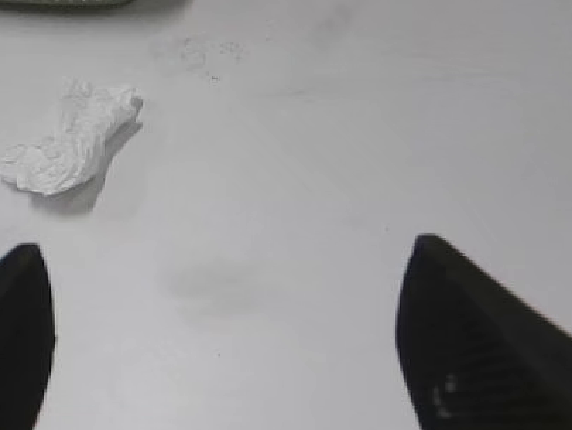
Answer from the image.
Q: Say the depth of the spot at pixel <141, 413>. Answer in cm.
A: 32.3 cm
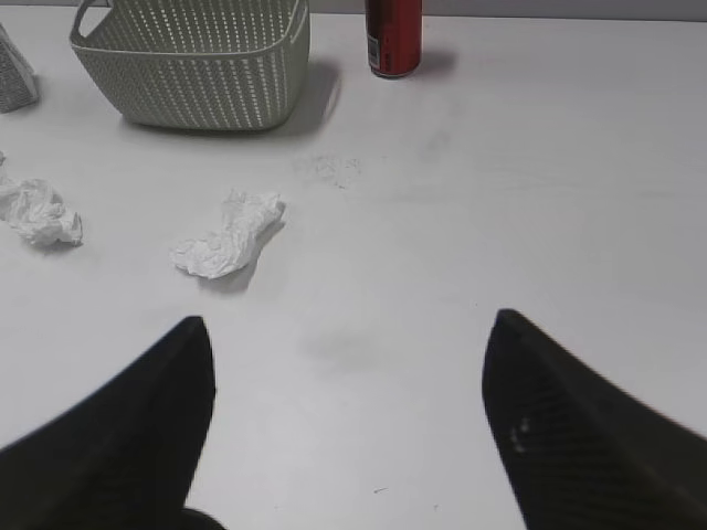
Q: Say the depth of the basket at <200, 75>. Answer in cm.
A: 45.6 cm
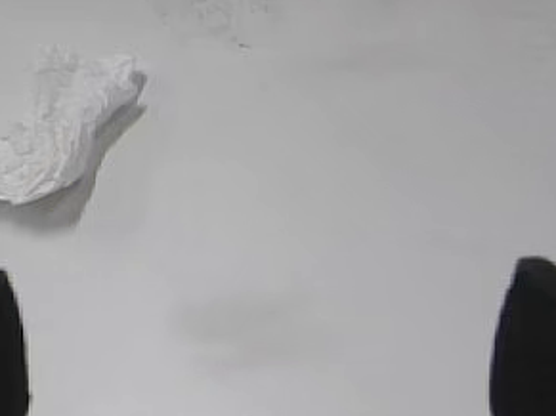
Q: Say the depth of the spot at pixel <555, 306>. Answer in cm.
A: 10.6 cm
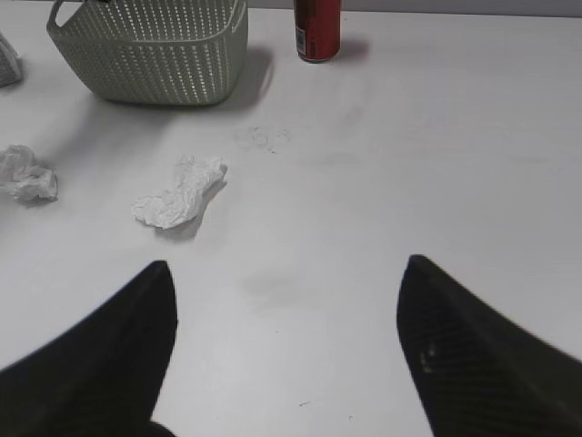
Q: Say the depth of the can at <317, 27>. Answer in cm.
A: 52.0 cm
